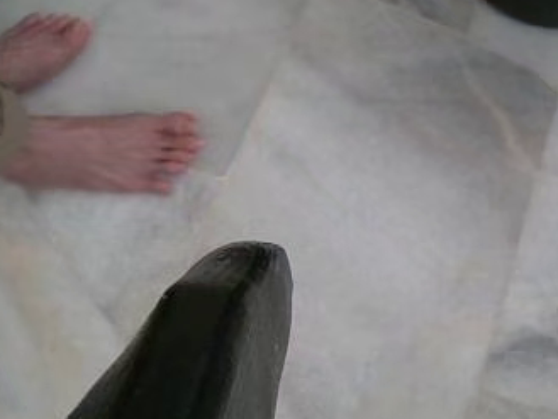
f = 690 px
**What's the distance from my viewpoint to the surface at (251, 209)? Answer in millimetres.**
about 772 millimetres

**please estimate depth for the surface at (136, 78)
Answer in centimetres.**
about 84.8 centimetres

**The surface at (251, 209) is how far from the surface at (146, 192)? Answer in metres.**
about 0.118 metres

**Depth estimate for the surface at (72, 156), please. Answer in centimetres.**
about 76.6 centimetres

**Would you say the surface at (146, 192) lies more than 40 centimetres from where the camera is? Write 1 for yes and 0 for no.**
1

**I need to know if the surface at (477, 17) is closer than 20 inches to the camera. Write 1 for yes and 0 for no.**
0

